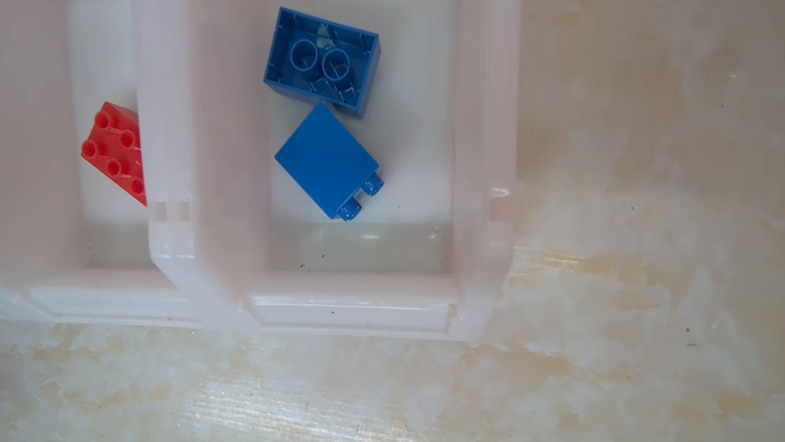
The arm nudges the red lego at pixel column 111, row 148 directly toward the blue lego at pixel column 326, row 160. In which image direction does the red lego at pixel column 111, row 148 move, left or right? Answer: right
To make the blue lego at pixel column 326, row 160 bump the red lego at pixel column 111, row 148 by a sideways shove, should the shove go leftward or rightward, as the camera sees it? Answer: leftward
